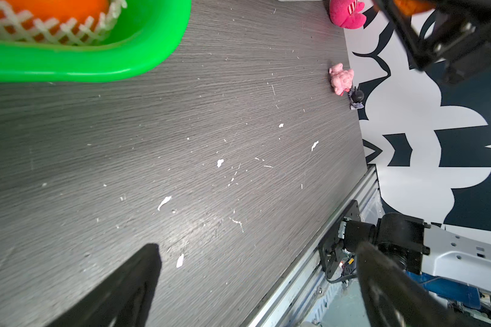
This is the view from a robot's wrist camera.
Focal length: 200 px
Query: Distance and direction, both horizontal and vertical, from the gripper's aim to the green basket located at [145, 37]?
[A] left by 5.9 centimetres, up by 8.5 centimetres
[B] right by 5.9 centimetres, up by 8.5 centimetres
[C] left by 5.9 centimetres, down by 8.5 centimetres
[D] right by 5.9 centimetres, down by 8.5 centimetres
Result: A
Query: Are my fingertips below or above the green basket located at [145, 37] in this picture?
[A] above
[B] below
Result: B
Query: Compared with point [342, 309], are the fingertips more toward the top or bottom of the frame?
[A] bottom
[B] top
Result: B
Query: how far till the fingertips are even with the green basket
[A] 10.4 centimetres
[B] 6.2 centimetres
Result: B
